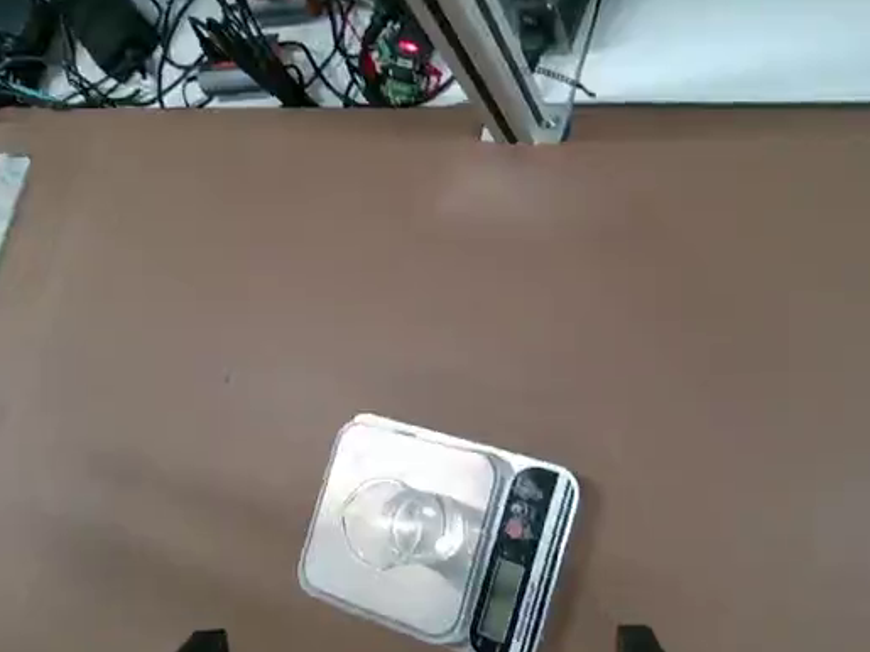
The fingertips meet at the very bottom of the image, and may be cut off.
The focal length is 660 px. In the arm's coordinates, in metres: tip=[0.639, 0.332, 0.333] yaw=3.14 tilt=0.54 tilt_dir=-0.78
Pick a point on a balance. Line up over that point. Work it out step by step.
Balance: pixel (435, 546)
Going straight down, the gripper lands at: (645, 590)
Offset right in the image ≈ -0.142 m
Offset up in the image ≈ 0.031 m
Image right, in the arm's axes = (cos(yaw), sin(yaw)) = (cos(3.14), sin(3.14)) = (-1.000, 0.002)
Image up, in the arm's axes = (-sin(yaw), cos(yaw)) = (-0.002, -1.000)
Move = offset right × image right + offset up × image up = -0.142 × (-1.000, 0.002) + 0.031 × (-0.002, -1.000) = (0.142, -0.031) m
Target = tip + move = (0.639, 0.332) + (0.142, -0.031) = (0.781, 0.301) m
Distance to move = √(0.142² + (-0.031)²) = 0.145 m
Lined up to begin with (within 0.02 m)? 0.145 ≥ 0.02, so no
